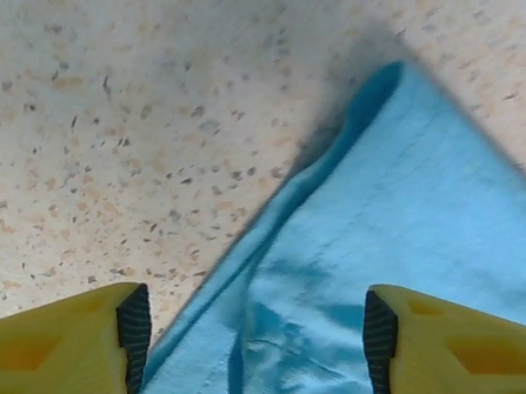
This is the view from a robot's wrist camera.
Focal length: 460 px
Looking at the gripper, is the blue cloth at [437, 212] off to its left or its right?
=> Right.
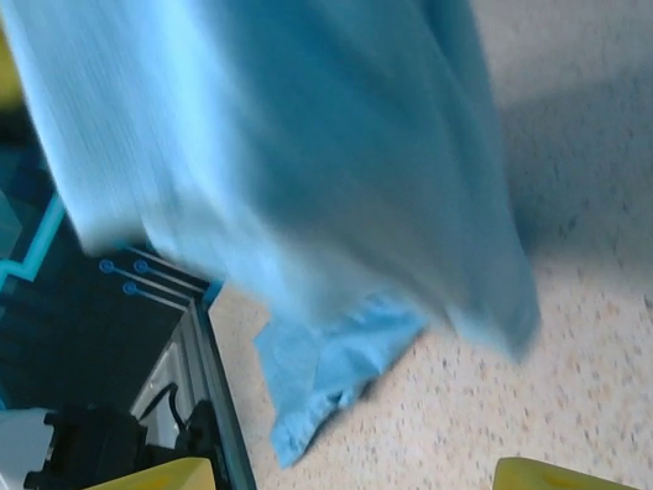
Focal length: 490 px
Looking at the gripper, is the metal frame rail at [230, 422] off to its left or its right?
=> Left.
